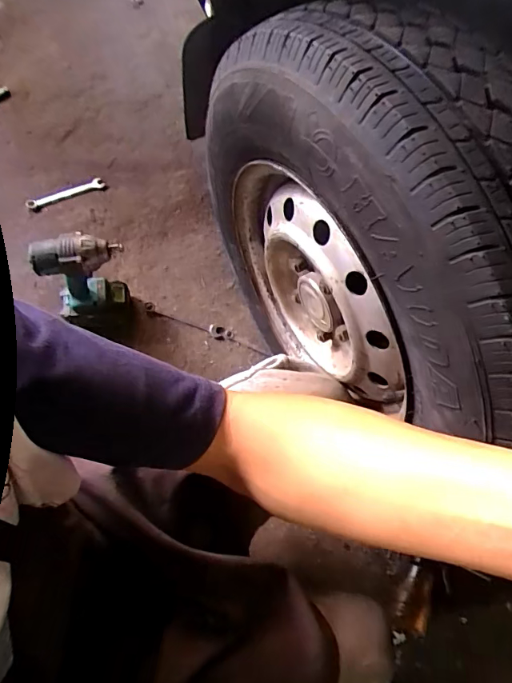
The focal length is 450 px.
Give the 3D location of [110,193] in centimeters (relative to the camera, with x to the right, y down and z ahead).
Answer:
(-36.0, -36.6, 111.2)

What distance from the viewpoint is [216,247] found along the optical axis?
108.1cm

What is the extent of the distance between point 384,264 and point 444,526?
0.702ft

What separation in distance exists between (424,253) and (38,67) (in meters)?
1.31

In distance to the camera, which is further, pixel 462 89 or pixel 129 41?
pixel 129 41

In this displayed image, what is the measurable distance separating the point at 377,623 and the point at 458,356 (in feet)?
1.41

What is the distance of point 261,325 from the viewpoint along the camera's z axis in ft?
2.75

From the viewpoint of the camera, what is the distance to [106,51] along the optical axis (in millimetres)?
1280

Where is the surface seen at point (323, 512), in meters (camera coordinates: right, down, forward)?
(0.038, 0.095, 0.251)

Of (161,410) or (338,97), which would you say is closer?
(161,410)

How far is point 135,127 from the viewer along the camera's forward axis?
1.25 m

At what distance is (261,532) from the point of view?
0.87 meters

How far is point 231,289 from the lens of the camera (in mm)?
1050

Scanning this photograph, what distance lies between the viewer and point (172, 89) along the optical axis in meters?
1.22

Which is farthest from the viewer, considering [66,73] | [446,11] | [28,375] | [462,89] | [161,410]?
[66,73]

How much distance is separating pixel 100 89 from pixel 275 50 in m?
1.04

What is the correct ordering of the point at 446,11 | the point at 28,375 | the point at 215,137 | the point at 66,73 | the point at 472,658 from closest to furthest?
the point at 28,375, the point at 446,11, the point at 215,137, the point at 472,658, the point at 66,73

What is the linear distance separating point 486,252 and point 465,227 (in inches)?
0.85

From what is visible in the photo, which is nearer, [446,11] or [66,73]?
[446,11]

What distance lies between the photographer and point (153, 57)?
4.104 ft

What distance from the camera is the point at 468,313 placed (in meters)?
0.32

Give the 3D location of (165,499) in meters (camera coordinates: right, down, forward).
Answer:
(-0.101, 0.176, 0.502)

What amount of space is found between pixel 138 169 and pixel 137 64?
0.34 m
